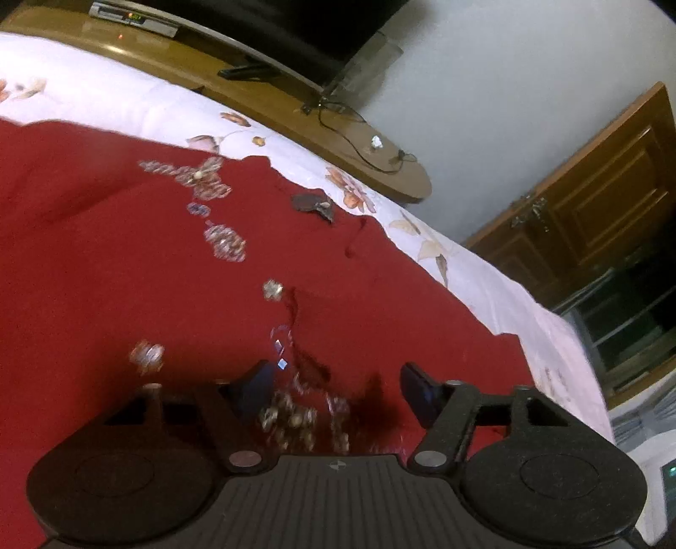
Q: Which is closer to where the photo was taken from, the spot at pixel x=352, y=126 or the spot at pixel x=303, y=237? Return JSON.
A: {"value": "spot at pixel x=303, y=237"}
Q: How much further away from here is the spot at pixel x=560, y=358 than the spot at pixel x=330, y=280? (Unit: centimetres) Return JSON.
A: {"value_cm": 39.4}
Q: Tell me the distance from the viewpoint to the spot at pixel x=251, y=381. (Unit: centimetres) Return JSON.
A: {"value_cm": 10.5}
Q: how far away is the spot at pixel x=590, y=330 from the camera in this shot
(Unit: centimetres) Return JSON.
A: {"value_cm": 245.8}
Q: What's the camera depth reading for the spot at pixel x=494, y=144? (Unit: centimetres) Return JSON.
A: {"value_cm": 101.7}
